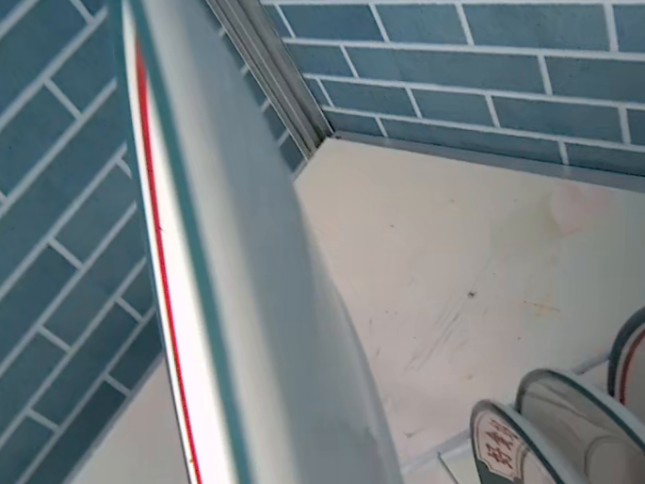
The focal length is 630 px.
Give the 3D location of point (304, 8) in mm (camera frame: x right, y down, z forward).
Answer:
(-10, -200, 657)

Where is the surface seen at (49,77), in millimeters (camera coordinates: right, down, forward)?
(-219, -119, 596)

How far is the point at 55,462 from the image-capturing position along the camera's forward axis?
642 mm

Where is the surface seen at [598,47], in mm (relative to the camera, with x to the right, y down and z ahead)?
(205, -130, 469)

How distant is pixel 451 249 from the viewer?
54.7cm

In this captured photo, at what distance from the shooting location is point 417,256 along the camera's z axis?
0.562 metres

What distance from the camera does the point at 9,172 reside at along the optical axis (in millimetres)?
584

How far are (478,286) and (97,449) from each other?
14.98 inches

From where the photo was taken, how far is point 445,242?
1.826 ft

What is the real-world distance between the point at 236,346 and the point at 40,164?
1.931 ft

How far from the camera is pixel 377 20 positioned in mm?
602

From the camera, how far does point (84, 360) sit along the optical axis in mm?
647

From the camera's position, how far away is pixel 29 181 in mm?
595

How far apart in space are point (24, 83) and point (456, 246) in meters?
0.374

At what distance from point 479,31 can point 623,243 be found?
0.197m

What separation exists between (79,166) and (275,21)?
0.776 ft

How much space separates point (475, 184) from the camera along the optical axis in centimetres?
58.3
